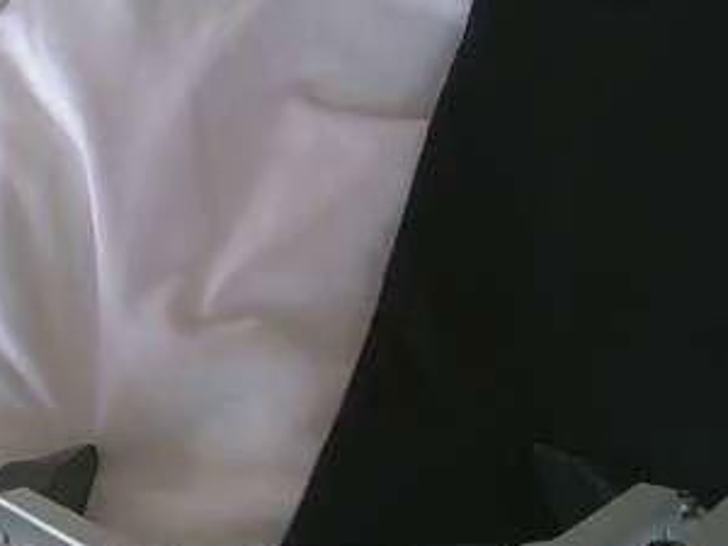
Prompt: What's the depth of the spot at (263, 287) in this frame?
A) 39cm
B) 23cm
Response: B

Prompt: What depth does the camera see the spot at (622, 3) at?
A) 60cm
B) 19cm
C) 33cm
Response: C

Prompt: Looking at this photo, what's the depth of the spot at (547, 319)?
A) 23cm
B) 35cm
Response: A

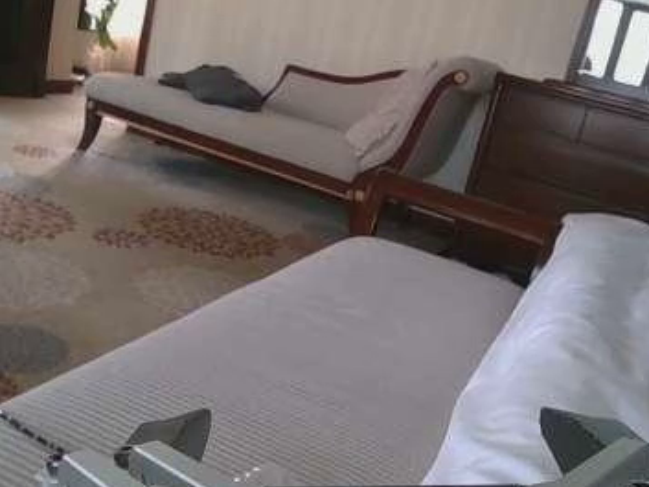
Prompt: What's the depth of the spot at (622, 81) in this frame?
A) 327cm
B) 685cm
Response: A

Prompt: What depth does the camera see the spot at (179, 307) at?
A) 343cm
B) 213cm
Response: B

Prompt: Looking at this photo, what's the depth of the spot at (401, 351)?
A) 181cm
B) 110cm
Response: B

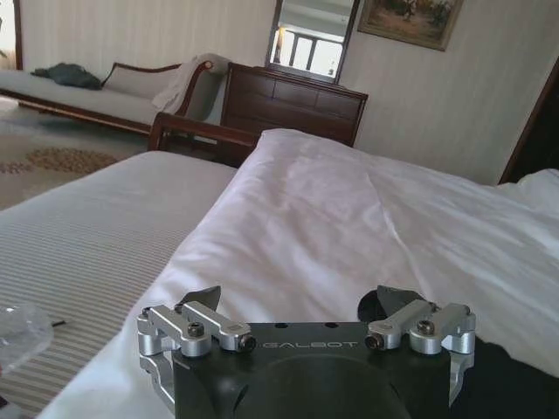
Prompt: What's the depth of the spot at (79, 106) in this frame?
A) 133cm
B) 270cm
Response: B

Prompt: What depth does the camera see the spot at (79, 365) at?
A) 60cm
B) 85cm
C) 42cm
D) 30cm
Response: C

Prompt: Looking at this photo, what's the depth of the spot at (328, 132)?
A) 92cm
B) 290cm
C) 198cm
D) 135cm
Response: B

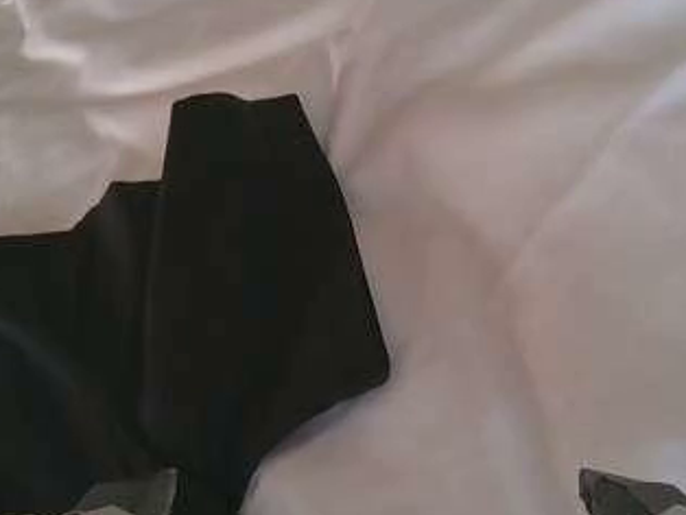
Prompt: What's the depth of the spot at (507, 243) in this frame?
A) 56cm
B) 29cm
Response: B

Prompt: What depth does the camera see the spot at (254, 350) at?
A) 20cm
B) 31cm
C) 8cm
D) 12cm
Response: B

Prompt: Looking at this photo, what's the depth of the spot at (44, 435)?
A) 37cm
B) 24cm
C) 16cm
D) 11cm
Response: A

